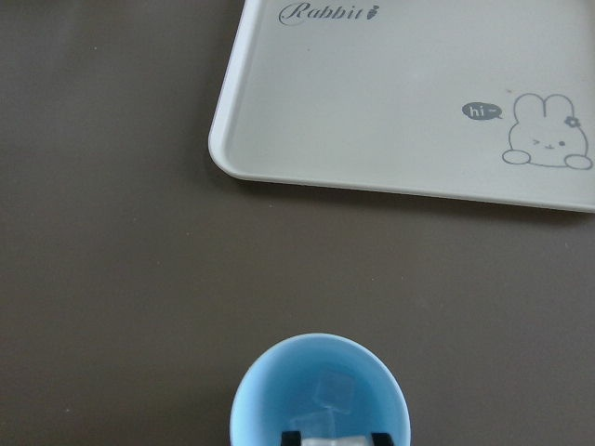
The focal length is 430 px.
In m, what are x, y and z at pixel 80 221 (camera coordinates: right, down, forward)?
(-0.168, 0.000, 0.332)

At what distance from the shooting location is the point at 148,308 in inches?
11.78

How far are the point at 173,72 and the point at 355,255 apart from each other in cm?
22.9

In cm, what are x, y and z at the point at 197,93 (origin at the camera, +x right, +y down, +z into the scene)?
(-8.6, -10.9, 36.5)

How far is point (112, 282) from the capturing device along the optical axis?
0.310m

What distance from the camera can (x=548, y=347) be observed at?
0.858ft

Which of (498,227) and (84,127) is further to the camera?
(84,127)

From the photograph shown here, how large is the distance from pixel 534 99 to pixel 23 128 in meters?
0.420

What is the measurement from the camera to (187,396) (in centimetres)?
27.5

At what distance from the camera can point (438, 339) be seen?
0.887 ft

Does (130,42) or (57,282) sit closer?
(57,282)

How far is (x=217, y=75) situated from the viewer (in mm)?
370

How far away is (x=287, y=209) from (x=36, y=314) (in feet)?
0.639

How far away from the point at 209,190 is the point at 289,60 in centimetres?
13.3

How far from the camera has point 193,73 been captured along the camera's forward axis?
374 mm

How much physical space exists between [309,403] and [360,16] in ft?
1.036

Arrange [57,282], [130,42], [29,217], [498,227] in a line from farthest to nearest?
[130,42], [29,217], [57,282], [498,227]

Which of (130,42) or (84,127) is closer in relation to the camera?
(84,127)

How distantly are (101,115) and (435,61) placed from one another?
28.3cm

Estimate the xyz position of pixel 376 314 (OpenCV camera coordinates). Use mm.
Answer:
(51, 61, 280)

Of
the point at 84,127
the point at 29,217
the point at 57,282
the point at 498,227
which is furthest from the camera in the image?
the point at 84,127

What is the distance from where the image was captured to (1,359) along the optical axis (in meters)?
0.298

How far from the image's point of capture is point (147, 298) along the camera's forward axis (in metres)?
0.302
